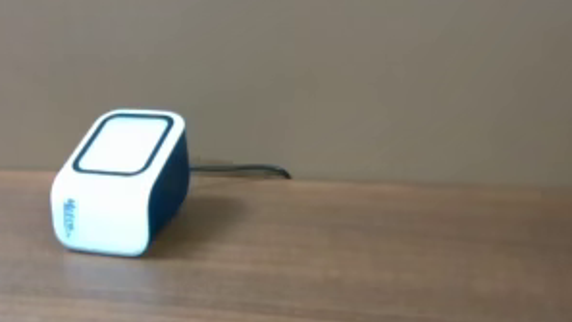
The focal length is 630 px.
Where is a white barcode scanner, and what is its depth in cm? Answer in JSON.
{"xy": [122, 180], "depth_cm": 50.1}
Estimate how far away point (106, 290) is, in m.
0.47
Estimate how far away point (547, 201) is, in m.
0.57
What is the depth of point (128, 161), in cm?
51.9
